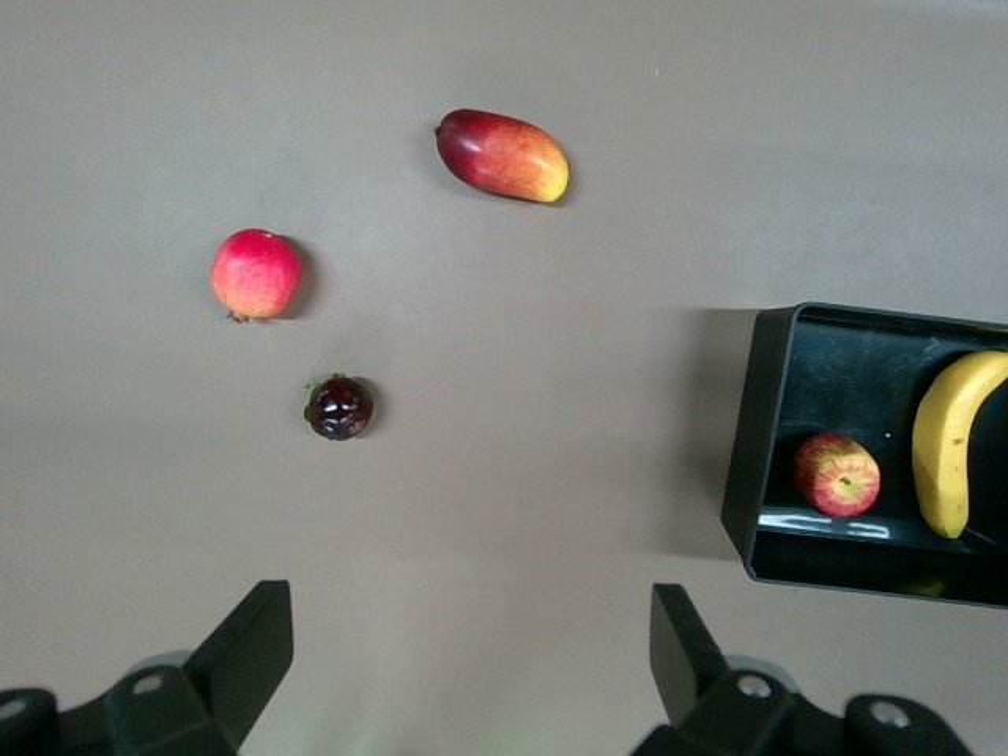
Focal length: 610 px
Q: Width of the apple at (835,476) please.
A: Approximately 7.8 cm.
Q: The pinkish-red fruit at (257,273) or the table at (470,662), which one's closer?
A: The pinkish-red fruit.
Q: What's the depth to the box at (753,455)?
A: Approximately 54.2 cm.
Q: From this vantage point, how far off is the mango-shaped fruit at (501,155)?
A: Approximately 51.4 cm.
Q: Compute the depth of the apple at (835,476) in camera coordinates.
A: Approximately 54.2 cm.
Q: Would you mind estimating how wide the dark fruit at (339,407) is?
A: Approximately 6.2 cm.
